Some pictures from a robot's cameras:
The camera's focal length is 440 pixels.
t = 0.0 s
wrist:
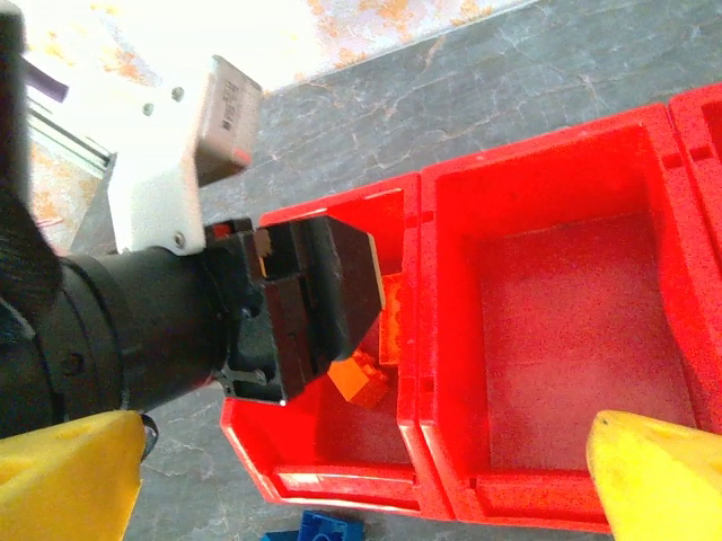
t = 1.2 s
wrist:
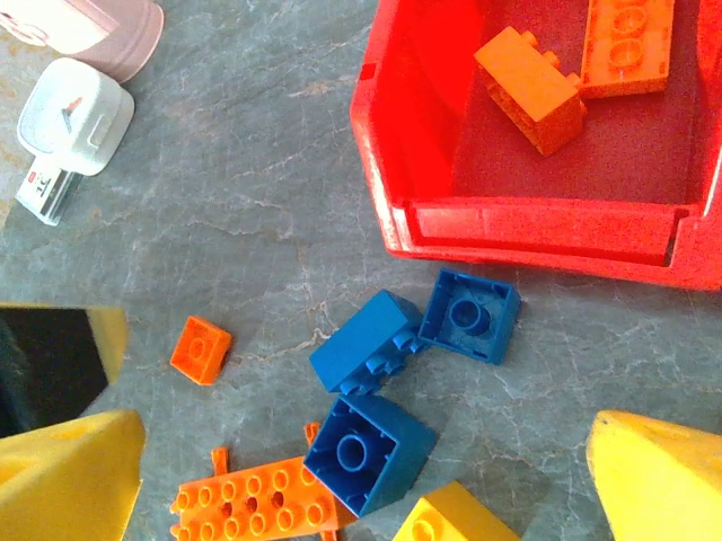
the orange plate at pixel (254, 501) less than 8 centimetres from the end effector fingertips no
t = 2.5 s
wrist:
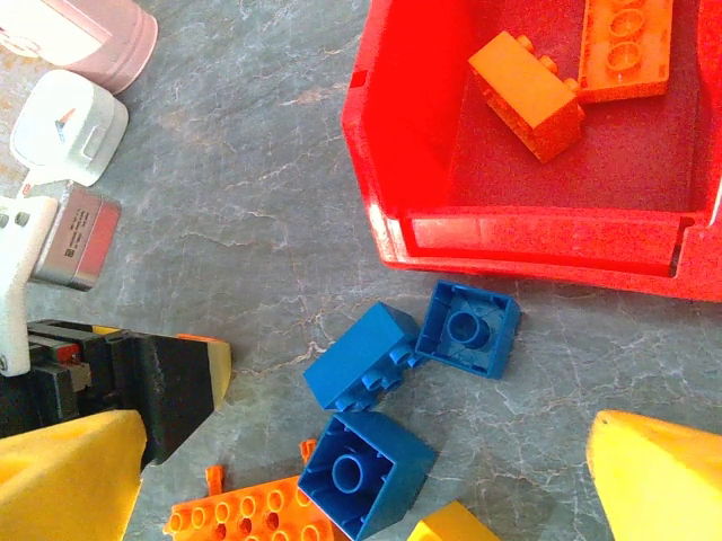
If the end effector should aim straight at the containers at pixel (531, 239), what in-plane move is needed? right by 5.7 centimetres, up by 1.4 centimetres
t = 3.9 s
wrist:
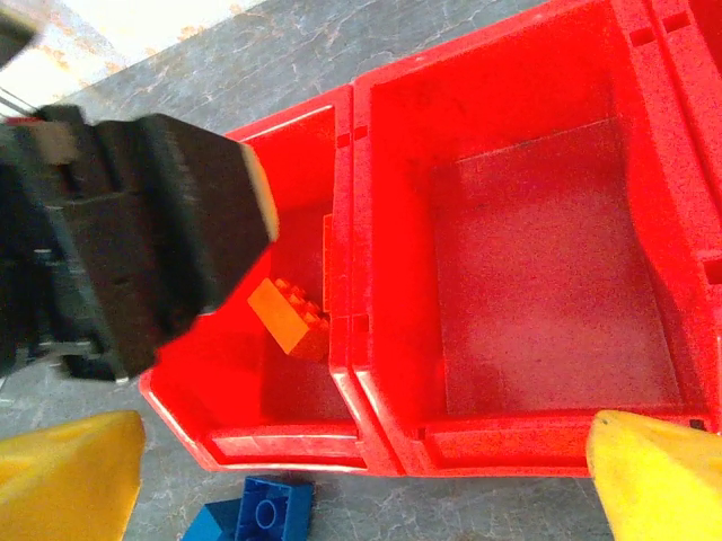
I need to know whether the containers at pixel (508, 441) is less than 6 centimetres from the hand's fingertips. no
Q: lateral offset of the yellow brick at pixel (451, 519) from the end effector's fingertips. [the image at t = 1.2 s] right by 2.9 centimetres
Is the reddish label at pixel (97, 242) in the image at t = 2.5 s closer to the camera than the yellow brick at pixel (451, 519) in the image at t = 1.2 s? no
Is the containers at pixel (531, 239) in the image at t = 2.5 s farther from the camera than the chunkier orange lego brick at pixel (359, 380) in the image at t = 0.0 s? no
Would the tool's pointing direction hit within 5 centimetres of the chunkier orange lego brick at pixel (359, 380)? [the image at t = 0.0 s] no
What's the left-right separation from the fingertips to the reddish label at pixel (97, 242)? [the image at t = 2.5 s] left by 11.6 centimetres
